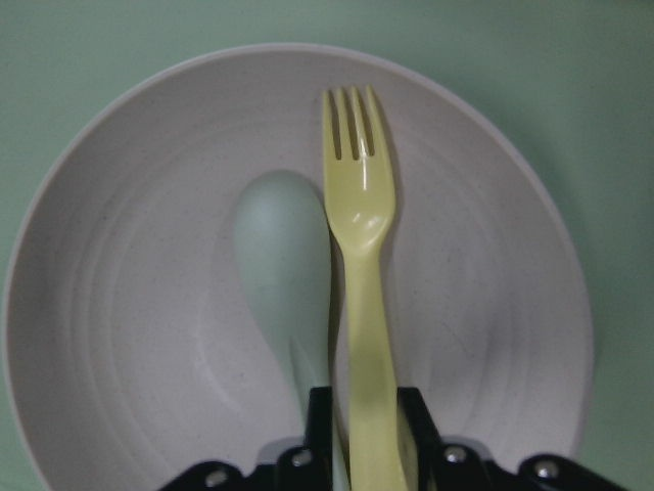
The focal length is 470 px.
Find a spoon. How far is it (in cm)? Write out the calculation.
Location: (280, 224)
Edge pixels: (277, 171), (290, 384)
Size in pixels = √((290 - 277)² + (384 - 171)²) = 213 px
Real size ≈ 7.8 cm
Distance from the camera = focal length · real size / size in pixels = 470 · 7.8 / 213 = 17.2 cm
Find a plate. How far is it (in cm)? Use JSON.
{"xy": [141, 367], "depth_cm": 18.4}
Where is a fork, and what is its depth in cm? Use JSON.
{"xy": [360, 188], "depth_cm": 16.6}
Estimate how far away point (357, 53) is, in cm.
14.9
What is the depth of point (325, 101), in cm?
16.4
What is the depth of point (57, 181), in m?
0.16
